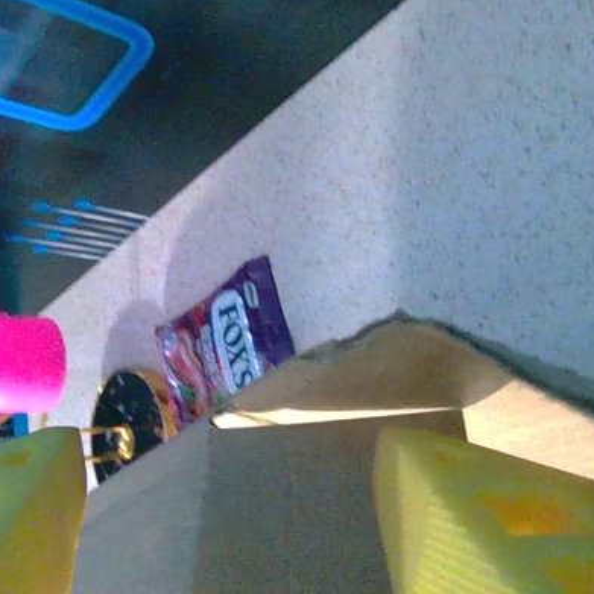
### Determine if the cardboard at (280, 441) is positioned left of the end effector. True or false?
false

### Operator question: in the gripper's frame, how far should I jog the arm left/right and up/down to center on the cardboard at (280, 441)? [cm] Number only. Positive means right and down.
1.1, 2.2

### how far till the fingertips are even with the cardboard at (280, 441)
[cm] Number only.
2.5

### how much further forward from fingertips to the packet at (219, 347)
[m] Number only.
0.352

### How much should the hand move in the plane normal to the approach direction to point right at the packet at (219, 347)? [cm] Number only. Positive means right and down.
-0.3, 24.3

